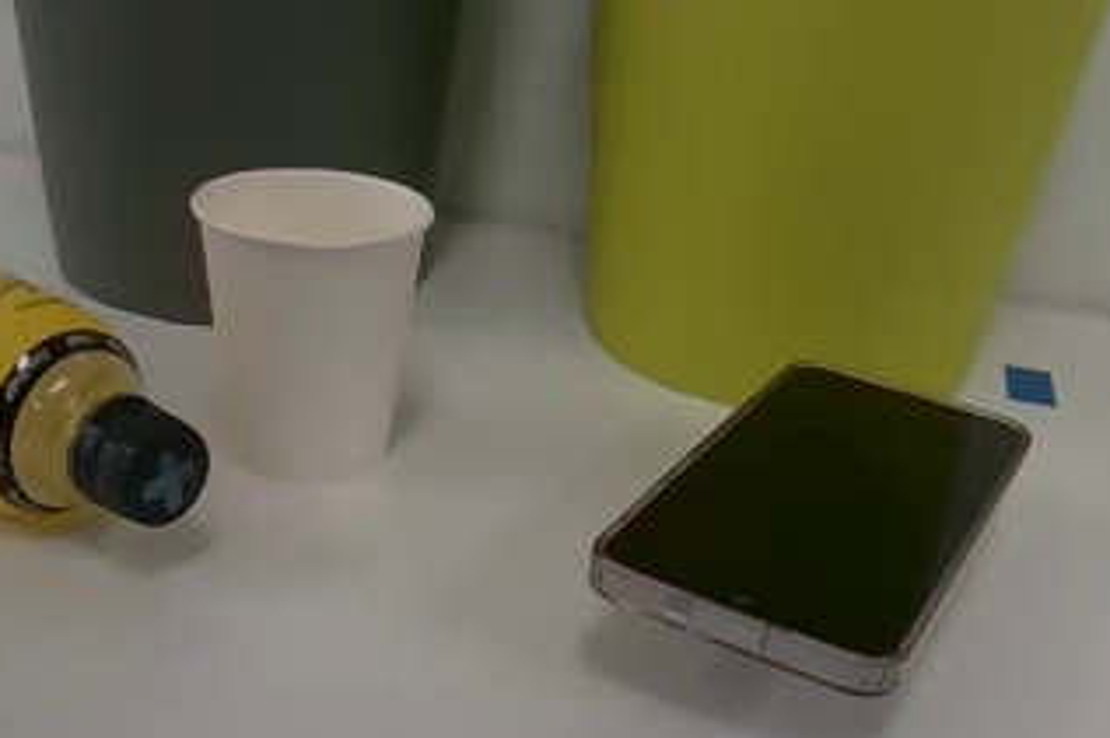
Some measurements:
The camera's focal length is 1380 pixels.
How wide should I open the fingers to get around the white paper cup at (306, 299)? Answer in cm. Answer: 5.8 cm or so.
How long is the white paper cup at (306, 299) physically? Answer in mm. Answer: That's around 102 mm.
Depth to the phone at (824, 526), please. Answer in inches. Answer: Maybe 14.1 in.
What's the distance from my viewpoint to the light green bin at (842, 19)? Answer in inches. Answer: Close to 16.9 in.
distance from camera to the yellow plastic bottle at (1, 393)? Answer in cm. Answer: Approximately 36.4 cm.
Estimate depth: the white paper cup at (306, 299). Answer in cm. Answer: Approximately 39.4 cm.
